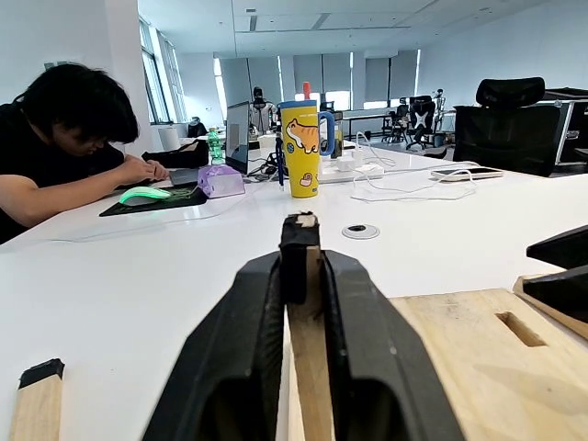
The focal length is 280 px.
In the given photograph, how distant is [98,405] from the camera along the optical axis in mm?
180

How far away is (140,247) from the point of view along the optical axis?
40.8 cm

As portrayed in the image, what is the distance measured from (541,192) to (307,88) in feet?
1.574

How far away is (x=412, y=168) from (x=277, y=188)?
0.364 meters

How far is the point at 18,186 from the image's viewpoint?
2.140 ft

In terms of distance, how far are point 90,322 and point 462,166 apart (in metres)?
0.790

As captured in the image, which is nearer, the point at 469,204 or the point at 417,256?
the point at 417,256

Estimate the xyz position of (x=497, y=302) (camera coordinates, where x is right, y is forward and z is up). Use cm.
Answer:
(14.7, 20.8, -4.7)

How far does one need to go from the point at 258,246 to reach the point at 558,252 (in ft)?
0.986

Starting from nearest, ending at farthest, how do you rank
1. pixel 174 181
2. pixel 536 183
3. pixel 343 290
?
1. pixel 343 290
2. pixel 536 183
3. pixel 174 181

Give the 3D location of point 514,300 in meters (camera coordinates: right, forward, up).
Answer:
(0.160, 0.208, -0.045)

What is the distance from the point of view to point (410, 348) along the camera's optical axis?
0.182 feet

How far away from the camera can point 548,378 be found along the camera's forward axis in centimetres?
14.8

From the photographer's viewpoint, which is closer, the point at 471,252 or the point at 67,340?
the point at 67,340

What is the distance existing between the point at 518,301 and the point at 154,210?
602 mm

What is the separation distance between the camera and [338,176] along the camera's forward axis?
0.719 m

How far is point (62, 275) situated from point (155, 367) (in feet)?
0.801

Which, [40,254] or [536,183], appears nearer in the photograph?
[40,254]

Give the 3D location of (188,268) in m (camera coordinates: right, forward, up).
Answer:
(-0.135, 0.339, -0.035)

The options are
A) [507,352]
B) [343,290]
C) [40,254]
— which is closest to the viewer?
[343,290]

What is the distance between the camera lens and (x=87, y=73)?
780 mm

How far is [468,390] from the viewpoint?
0.146 meters

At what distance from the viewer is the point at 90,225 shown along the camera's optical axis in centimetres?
52.6
